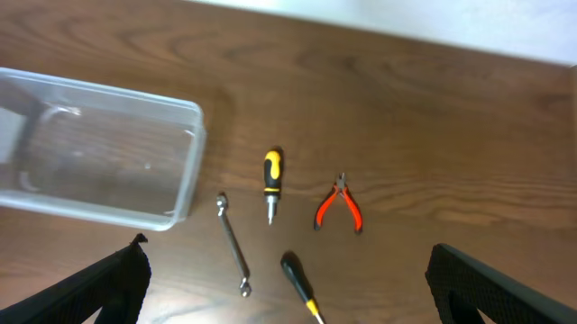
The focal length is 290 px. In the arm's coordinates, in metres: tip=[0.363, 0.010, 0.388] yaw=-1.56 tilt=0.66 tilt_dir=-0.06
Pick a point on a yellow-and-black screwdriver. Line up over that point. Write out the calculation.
Yellow-and-black screwdriver: at (273, 158)
Spot straight below the gripper: (272, 237)
Offset right in the image ≈ -0.001 m
Offset up in the image ≈ 0.127 m
Image right, in the arm's axes = (cos(yaw), sin(yaw)) = (cos(-1.56), sin(-1.56)) = (0.011, -1.000)
Image up, in the arm's axes = (-sin(yaw), cos(yaw)) = (1.000, 0.011)
Move = offset right · image right + offset up · image up = -0.001 · (0.011, -1.000) + 0.127 · (1.000, 0.011) = (0.127, 0.002) m
New position = tip + move = (0.363, 0.010) + (0.127, 0.002) = (0.490, 0.012) m
Length of the move = √(0.127² + 0.002²) = 0.127 m
Lined up already (within 0.02 m)? 0.127 ≥ 0.02, so no
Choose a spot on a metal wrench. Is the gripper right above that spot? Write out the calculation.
Metal wrench: at (245, 288)
Spot straight below the gripper: (272, 237)
Offset right in the image ≈ -0.041 m
Offset up in the image ≈ -0.081 m
Image right, in the arm's axes = (cos(yaw), sin(yaw)) = (cos(-1.56), sin(-1.56)) = (0.011, -1.000)
Image up, in the arm's axes = (-sin(yaw), cos(yaw)) = (1.000, 0.011)
Move = offset right · image right + offset up · image up = -0.041 · (0.011, -1.000) + (-0.081) · (1.000, 0.011) = (-0.081, 0.040) m
New position = tip + move = (0.363, 0.010) + (-0.081, 0.040) = (0.282, 0.050) m
Length of the move = √((-0.081)² + 0.040²) = 0.090 m
Lined up (within 0.02 m)? 0.090 ≥ 0.02, so no
